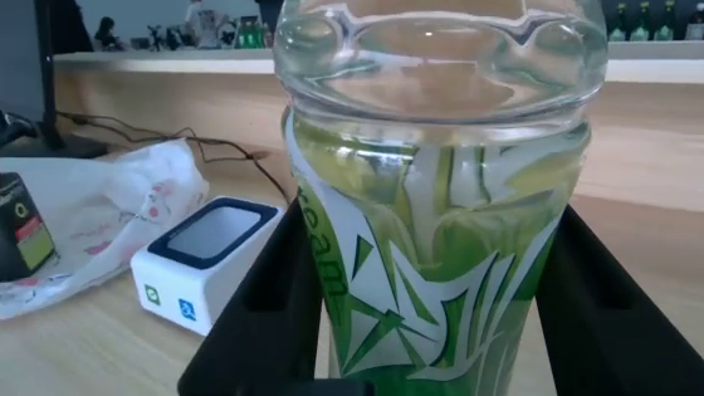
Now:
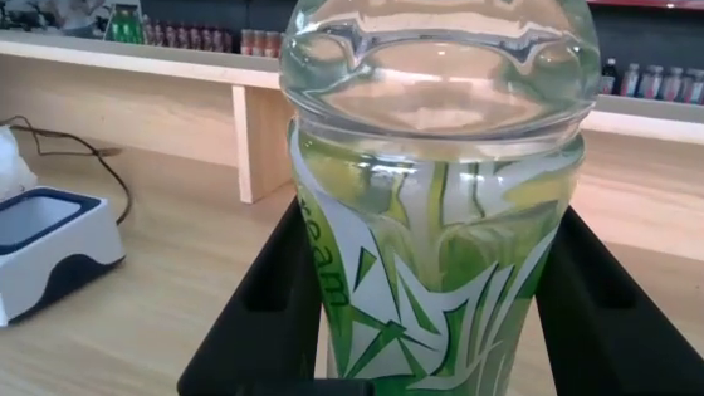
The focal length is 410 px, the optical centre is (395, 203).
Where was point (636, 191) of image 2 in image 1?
out of view
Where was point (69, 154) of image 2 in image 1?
[227, 159]
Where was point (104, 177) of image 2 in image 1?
[262, 180]
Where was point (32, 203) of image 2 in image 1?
[217, 213]
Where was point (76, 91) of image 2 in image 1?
[228, 100]
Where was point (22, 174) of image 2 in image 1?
[199, 182]
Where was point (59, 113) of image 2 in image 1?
[214, 122]
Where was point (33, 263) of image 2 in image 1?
[230, 276]
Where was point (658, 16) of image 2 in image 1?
out of view
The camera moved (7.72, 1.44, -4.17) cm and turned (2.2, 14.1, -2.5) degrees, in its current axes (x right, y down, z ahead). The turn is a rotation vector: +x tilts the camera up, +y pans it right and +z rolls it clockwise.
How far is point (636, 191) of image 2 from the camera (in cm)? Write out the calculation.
Match in image 1: out of view, so can't triangulate
Depth by eye ≈ 44.3 cm
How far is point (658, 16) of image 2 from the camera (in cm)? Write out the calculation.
Match in image 1: out of view, so can't triangulate
Depth by eye ≈ 169.9 cm
